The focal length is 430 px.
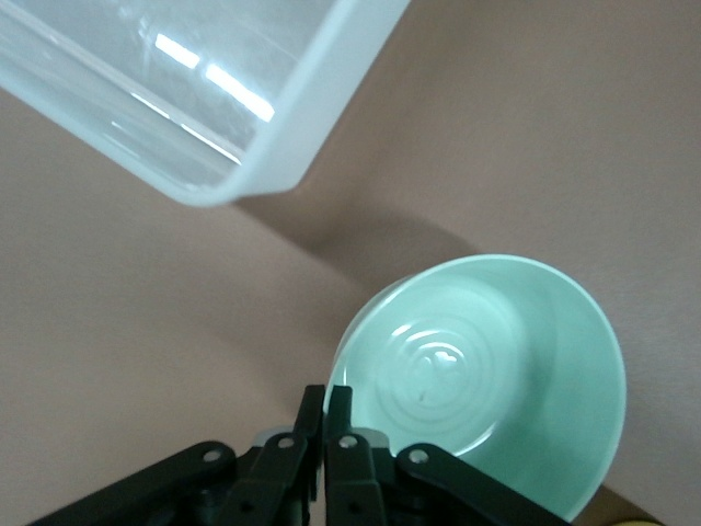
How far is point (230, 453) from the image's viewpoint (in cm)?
11.3

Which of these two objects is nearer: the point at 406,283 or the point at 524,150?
the point at 406,283

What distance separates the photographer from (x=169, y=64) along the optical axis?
7.84 inches

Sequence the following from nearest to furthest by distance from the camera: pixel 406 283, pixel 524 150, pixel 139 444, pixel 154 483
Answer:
pixel 154 483 < pixel 406 283 < pixel 524 150 < pixel 139 444

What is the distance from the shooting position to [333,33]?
10.1 cm

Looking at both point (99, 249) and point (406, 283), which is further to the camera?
point (99, 249)

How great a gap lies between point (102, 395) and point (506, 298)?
206 millimetres

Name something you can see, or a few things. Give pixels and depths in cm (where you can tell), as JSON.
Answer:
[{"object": "pale mint-green bowl", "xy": [493, 372], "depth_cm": 19.6}, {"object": "clear plastic tub", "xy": [275, 141]}]

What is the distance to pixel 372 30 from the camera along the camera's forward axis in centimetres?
14.7

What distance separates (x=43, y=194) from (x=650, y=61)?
0.291 metres

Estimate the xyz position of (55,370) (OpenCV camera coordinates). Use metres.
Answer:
(-0.155, 0.054, 0.218)

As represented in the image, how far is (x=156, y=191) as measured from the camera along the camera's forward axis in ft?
0.673

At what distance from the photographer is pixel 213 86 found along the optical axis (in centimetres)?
19.9

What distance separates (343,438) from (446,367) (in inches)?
3.50

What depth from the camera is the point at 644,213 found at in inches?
7.63

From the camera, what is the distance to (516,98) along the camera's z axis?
0.191 m

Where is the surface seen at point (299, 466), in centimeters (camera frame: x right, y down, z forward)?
(-1.4, 5.1, 10.9)

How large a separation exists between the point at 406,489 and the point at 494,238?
12.7cm
